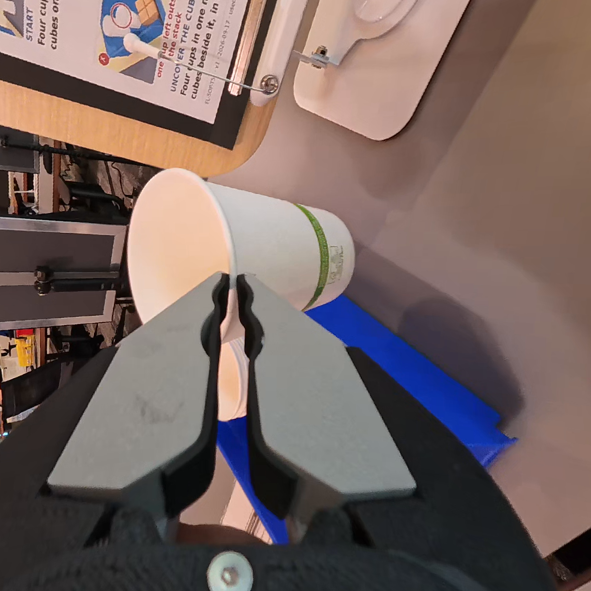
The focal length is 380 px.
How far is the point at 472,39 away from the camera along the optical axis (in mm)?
317

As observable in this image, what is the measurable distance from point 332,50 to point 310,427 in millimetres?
428

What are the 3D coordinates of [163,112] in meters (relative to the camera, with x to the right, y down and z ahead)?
(-0.095, -0.127, 0.261)

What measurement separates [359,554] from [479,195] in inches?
12.27

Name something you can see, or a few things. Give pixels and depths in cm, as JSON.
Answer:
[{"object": "white paper cup", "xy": [264, 237], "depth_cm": 16.9}, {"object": "tabletop", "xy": [548, 230], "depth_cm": 28.7}]

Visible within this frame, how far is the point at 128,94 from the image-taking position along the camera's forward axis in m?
0.249

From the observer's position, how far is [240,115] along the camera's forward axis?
0.895 ft

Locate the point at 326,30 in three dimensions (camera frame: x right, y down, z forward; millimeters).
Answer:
(25, -267, 411)

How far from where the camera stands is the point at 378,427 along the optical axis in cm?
7.7

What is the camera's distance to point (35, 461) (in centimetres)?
6.0

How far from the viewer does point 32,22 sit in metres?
0.214

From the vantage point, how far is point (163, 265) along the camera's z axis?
7.26 inches

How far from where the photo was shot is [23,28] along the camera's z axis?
0.214 meters
